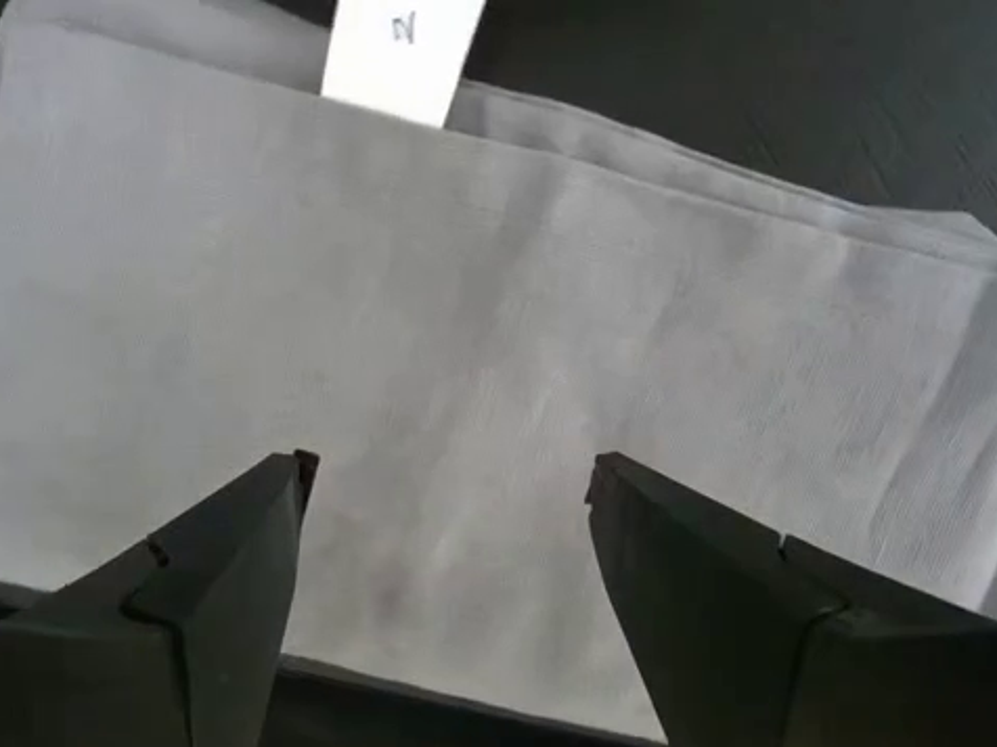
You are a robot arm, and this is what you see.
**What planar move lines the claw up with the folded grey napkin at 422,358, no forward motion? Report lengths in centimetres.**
0.6 cm left and 0.7 cm up

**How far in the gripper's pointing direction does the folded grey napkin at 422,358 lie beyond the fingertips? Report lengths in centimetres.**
4.3 cm

